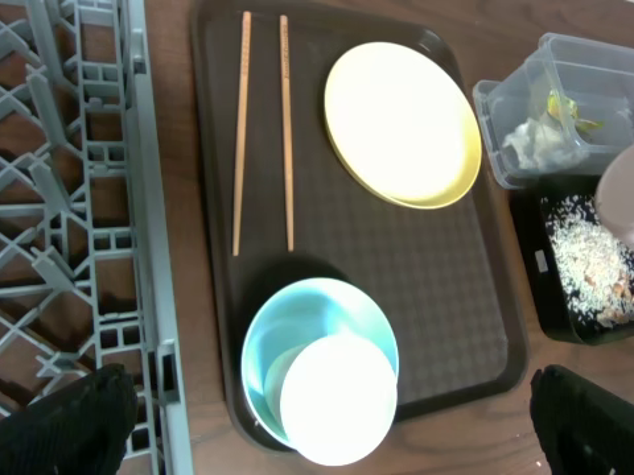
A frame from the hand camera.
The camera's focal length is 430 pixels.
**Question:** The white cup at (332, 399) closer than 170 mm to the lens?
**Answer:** No.

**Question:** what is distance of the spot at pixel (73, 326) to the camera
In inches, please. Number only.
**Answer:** 11.4

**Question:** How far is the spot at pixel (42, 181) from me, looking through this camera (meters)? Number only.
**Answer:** 0.244

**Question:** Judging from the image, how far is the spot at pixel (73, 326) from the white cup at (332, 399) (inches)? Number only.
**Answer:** 7.1

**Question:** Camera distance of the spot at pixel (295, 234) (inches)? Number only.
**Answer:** 14.5

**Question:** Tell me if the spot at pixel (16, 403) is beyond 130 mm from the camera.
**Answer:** Yes.

